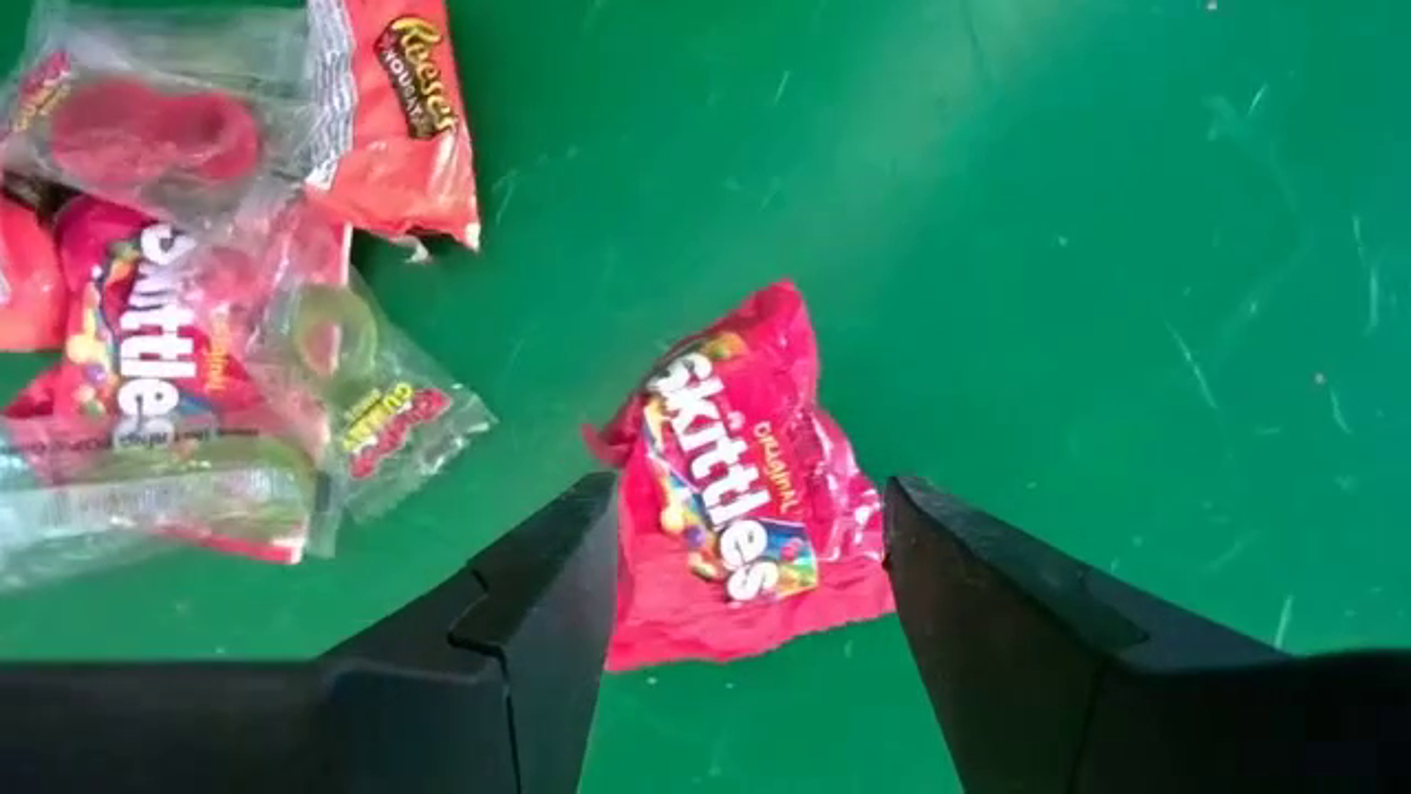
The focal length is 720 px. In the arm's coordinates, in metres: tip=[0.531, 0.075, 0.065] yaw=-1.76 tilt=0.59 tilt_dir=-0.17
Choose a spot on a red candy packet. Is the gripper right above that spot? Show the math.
Red candy packet: at (393, 177)
Spot straight below the gripper: (754, 528)
Gap right in the image ≈ -0.081 m
Gap up in the image ≈ 0.076 m
Image right, in the arm's axes = (cos(yaw), sin(yaw)) = (cos(-1.76), sin(-1.76)) = (-0.188, -0.982)
Image up, in the arm's axes = (-sin(yaw), cos(yaw)) = (0.982, -0.188)
Move = gap right × image right + gap up × image up = -0.081 × (-0.188, -0.982) + 0.076 × (0.982, -0.188) = (0.090, 0.065) m
Goal = tip + move = (0.531, 0.075) + (0.090, 0.065) = (0.621, 0.140) m
Distance to move = √(0.090² + 0.065²) = 0.111 m
Lined up (within 0.02 m)? 0.111 ≥ 0.02, so no
